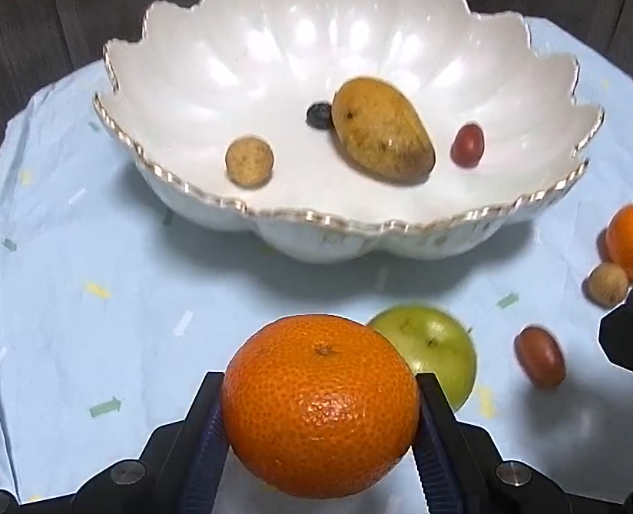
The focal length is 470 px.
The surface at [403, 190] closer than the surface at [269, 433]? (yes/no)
No.
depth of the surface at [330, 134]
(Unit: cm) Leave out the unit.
28.4
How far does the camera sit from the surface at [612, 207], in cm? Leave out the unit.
26.1
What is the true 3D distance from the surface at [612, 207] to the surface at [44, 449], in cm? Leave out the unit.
33.8
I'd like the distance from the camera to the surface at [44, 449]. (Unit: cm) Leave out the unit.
16.0
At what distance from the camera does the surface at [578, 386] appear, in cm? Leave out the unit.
18.6
